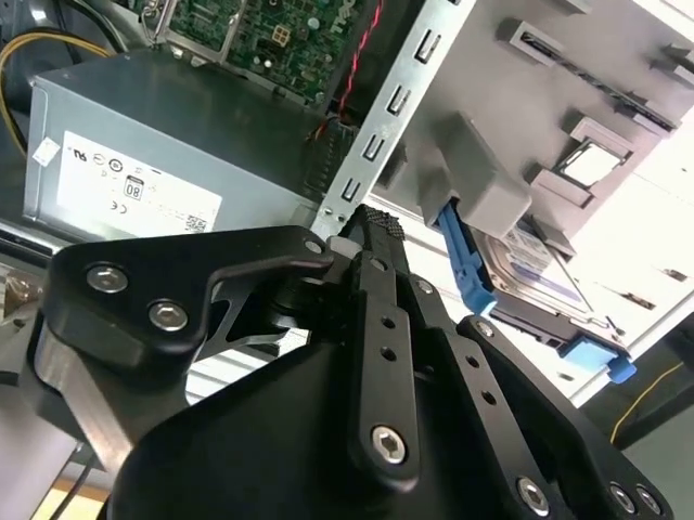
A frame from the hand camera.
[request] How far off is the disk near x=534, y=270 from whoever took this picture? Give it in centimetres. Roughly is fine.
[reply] Approximately 29 centimetres
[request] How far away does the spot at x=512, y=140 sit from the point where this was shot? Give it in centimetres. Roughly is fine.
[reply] Approximately 34 centimetres
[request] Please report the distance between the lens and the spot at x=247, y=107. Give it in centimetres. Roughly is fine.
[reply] Approximately 27 centimetres
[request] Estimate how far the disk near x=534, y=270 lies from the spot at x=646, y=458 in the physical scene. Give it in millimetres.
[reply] Approximately 1981 millimetres
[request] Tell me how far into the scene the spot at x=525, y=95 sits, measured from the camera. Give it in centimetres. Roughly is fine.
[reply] Approximately 32 centimetres
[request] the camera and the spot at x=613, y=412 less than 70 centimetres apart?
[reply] No
